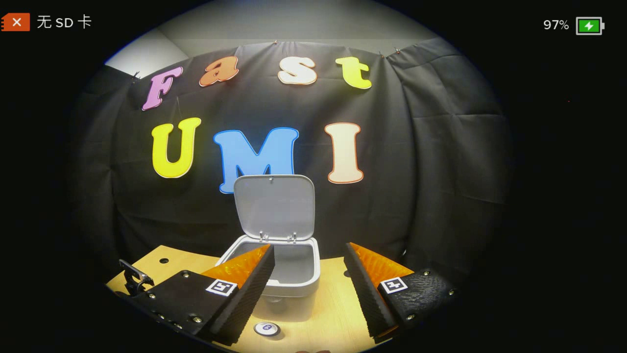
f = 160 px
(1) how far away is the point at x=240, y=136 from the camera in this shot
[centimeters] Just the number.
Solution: 56.1
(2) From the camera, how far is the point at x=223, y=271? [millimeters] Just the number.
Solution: 80
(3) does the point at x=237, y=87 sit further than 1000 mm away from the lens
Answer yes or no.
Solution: No
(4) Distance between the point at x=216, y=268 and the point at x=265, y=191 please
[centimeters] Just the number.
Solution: 27.6
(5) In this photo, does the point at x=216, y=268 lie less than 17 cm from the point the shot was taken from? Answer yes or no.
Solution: Yes
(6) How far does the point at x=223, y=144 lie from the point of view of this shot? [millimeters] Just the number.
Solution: 550
